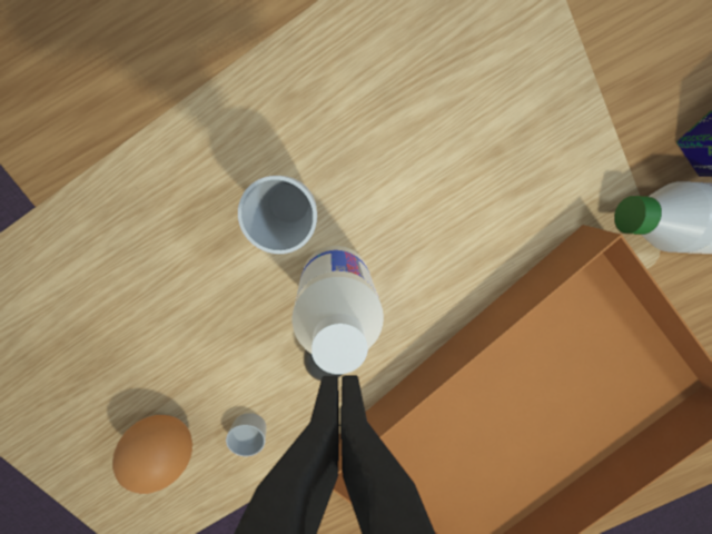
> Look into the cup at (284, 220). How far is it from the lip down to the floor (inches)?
2.7
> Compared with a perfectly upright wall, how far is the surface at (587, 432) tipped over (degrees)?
90
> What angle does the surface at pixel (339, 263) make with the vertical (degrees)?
0
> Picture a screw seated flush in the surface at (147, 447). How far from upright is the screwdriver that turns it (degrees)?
51
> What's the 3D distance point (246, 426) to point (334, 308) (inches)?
8.1
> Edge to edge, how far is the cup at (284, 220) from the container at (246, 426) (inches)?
7.1
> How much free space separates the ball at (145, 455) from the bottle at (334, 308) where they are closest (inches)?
6.1
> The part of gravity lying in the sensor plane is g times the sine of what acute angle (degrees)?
17
